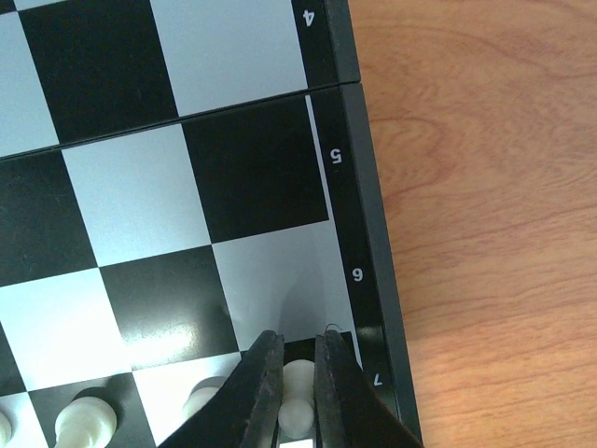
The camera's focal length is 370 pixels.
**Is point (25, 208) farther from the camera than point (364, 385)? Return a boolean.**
True

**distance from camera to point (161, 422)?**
4.2 inches.

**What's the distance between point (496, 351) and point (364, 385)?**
3.0 inches.

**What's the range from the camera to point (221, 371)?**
4.1 inches.

